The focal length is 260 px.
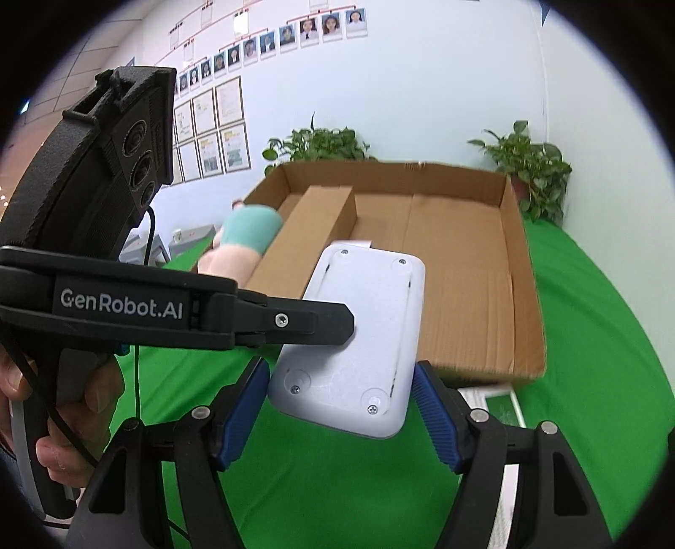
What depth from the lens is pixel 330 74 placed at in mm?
969

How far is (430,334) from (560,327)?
9.45 inches

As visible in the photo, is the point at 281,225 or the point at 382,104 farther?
the point at 382,104

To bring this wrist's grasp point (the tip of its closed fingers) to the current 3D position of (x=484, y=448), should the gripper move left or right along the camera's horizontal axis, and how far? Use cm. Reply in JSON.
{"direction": "right", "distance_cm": 4.0}

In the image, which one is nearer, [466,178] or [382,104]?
[466,178]

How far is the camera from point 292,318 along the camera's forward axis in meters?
0.10

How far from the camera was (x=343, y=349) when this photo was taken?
12.1 centimetres

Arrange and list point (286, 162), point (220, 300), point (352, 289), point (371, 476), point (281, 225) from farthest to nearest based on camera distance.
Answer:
point (286, 162) → point (281, 225) → point (371, 476) → point (352, 289) → point (220, 300)

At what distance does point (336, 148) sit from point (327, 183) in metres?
0.70

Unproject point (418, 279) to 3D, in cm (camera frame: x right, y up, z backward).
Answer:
(4.4, 0.7, -13.9)

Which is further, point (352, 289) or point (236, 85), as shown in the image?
point (236, 85)

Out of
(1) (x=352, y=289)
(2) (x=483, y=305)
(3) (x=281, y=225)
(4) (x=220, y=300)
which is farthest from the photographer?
(3) (x=281, y=225)

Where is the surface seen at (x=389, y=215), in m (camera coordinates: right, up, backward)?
(0.087, 0.134, -0.429)

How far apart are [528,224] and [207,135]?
1.94 metres

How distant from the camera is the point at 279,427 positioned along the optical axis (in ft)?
0.75

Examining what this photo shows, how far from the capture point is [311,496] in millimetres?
169

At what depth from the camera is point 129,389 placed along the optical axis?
0.25 m

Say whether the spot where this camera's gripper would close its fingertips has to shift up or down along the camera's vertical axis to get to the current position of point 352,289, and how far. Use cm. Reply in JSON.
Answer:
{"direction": "up", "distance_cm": 3.8}

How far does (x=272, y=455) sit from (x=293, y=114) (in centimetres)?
150.0

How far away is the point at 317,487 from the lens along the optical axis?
0.18 meters

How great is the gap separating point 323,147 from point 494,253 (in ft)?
3.12

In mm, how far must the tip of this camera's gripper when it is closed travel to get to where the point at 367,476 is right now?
137

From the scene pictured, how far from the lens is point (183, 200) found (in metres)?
1.82

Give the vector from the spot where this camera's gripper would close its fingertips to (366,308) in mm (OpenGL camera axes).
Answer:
(13, 28, -2)

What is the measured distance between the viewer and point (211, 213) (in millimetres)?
1789

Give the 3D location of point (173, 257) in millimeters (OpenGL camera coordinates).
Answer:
(-1193, 247, -1568)
